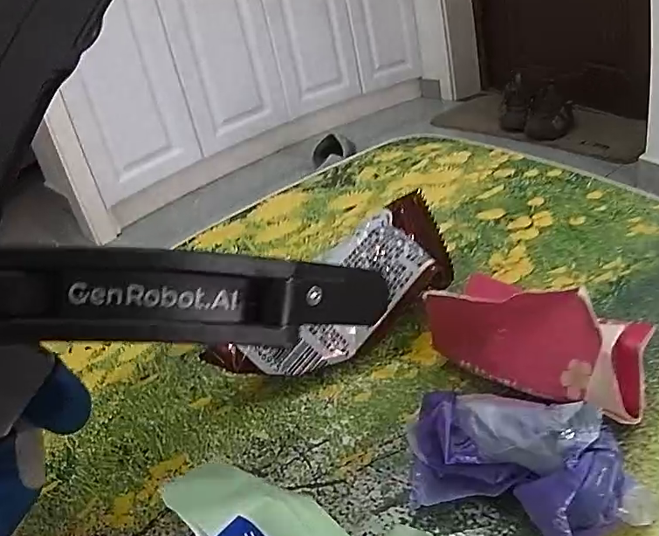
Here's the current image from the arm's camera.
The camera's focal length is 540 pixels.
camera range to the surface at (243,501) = 11.1 cm
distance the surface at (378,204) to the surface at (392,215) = 9.8 cm
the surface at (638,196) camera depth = 28.7 cm
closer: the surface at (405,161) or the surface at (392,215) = the surface at (392,215)
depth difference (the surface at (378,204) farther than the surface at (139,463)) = 14.1 cm
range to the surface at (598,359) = 13.5 cm
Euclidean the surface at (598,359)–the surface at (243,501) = 10.2 cm
